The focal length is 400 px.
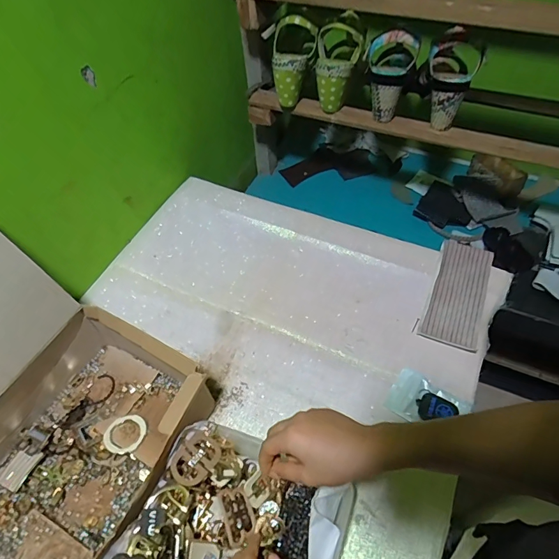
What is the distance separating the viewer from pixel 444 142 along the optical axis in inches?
26.74

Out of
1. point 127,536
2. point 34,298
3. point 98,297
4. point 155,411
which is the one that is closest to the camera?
point 127,536

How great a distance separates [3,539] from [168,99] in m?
0.675

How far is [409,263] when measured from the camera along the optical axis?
25.86 inches

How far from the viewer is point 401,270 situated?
2.134ft

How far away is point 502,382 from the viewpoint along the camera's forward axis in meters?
1.197

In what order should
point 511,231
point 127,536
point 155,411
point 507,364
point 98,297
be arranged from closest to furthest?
point 127,536 < point 155,411 < point 98,297 < point 511,231 < point 507,364

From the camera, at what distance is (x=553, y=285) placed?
0.747m

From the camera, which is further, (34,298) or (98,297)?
(98,297)

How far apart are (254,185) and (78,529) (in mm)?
800

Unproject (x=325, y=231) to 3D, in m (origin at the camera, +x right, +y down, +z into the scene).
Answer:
(0.082, -0.086, 0.709)

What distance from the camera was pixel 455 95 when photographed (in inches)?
24.35

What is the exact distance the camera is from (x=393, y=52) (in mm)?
714

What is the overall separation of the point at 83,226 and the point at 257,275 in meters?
0.278

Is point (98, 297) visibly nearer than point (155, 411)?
No

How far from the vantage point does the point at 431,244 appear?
89.8 centimetres

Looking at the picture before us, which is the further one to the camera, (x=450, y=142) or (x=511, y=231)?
(x=511, y=231)

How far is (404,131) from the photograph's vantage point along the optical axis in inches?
27.42

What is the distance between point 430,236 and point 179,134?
0.573 m

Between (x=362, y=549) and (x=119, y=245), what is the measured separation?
1.877ft

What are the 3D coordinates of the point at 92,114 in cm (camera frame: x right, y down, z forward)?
(-26.5, -23.4, 56.7)

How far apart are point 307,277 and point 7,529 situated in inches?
19.64

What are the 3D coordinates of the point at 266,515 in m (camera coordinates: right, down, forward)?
(-0.014, 0.260, 0.441)
